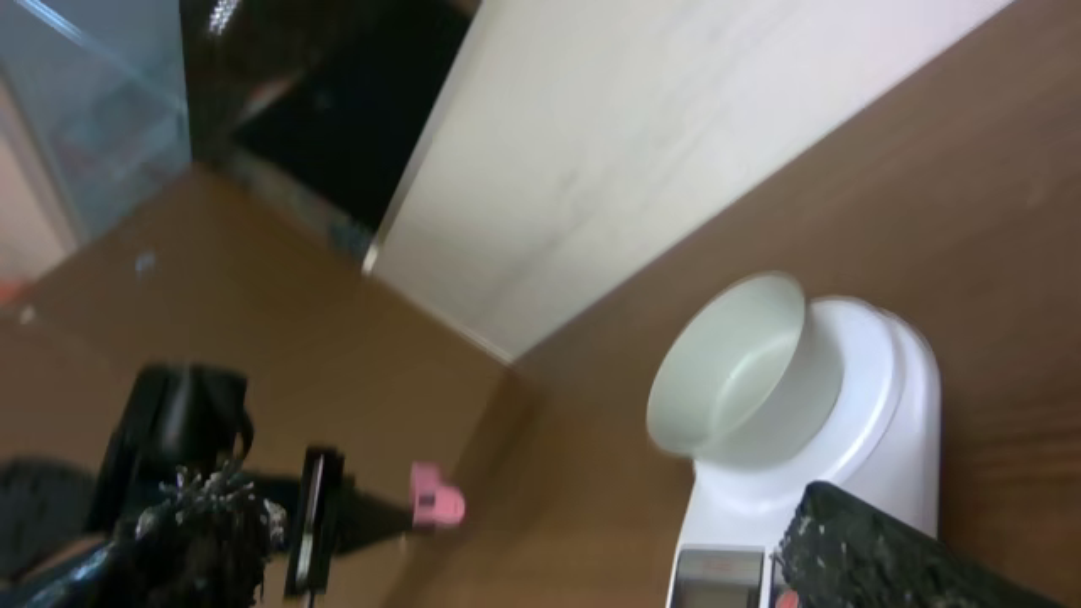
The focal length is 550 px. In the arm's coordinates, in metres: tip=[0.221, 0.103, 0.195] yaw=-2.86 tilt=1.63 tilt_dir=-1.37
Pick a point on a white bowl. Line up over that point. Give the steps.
White bowl: pixel (749, 374)
Spot straight below the gripper: below the picture
Error right in the picture ≈ 0.007 m
Error up in the picture ≈ 0.253 m
Picture right, in the arm's axes = (cos(yaw), sin(yaw)) = (cos(-2.86), sin(-2.86)) = (-0.961, -0.278)
Picture up, in the arm's axes = (-sin(yaw), cos(yaw)) = (0.278, -0.961)
Move = error right · picture right + error up · picture up = 0.007 · (-0.961, -0.278) + 0.253 · (0.278, -0.961) = (0.064, -0.245) m
New position = tip + move = (0.221, 0.103) + (0.064, -0.245) = (0.285, -0.142) m
Distance to move = √(0.064² + (-0.245)²) = 0.253 m
Lined up before the move (within 0.02 m)? 0.253 ≥ 0.02, so no
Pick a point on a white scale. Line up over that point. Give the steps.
White scale: pixel (872, 450)
Spot straight below the gripper: below the picture
Error right in the picture ≈ 0.027 m
Error up in the picture ≈ 0.150 m
Picture right, in the arm's axes = (cos(yaw), sin(yaw)) = (cos(-2.86), sin(-2.86)) = (-0.961, -0.278)
Picture up, in the arm's axes = (-sin(yaw), cos(yaw)) = (0.278, -0.961)
Move = error right · picture right + error up · picture up = 0.027 · (-0.961, -0.278) + 0.150 · (0.278, -0.961) = (0.016, -0.152) m
New position = tip + move = (0.221, 0.103) + (0.016, -0.152) = (0.237, -0.049) m
Distance to move = √(0.016² + (-0.152)²) = 0.153 m
Lined up before the move (within 0.02 m)? 0.153 ≥ 0.02, so no
